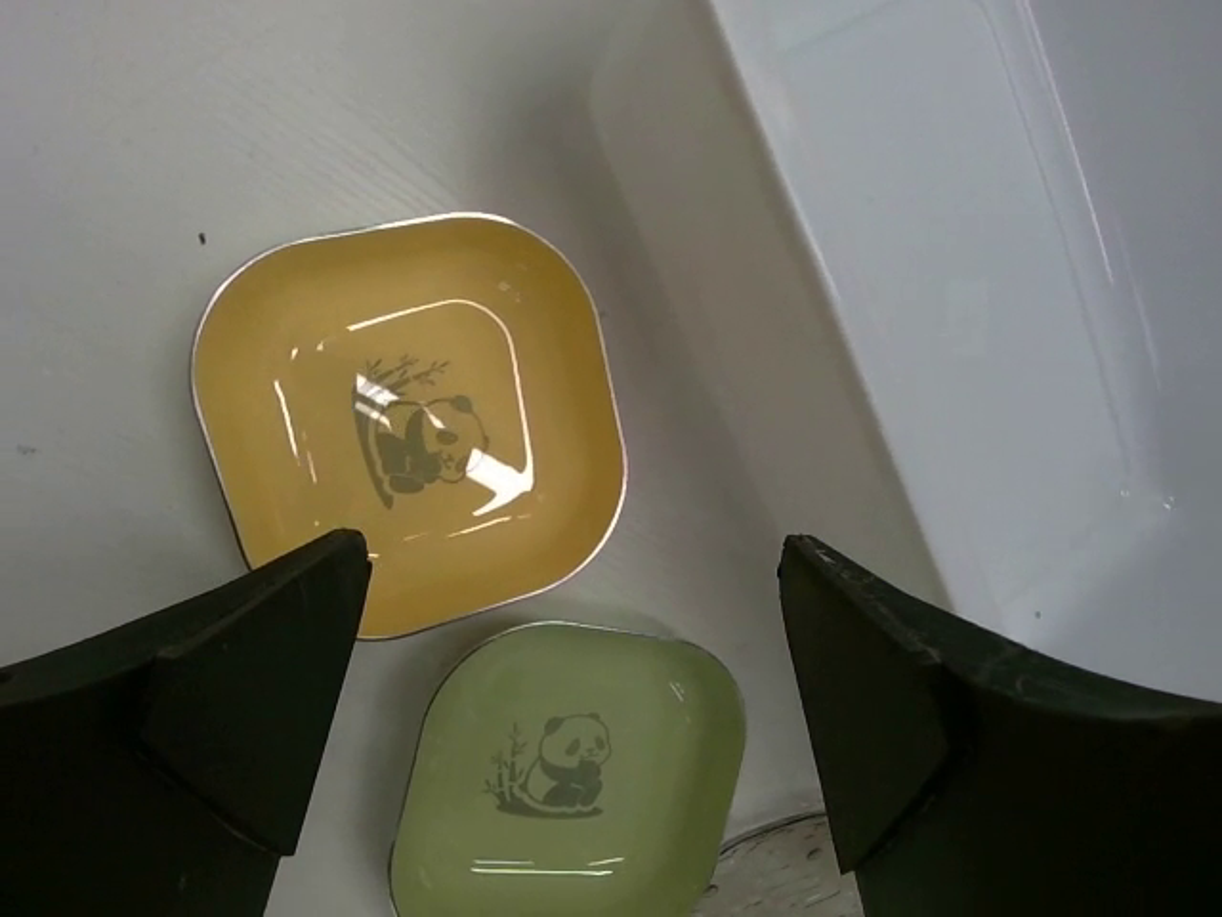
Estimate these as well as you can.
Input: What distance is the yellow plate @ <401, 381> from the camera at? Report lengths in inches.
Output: Roughly 11.5 in from the viewpoint.
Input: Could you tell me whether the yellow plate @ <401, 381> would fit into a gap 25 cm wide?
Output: Yep.
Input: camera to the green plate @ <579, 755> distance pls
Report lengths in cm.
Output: Its depth is about 33.5 cm.
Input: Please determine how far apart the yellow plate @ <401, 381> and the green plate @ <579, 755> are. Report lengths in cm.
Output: Approximately 18.2 cm.
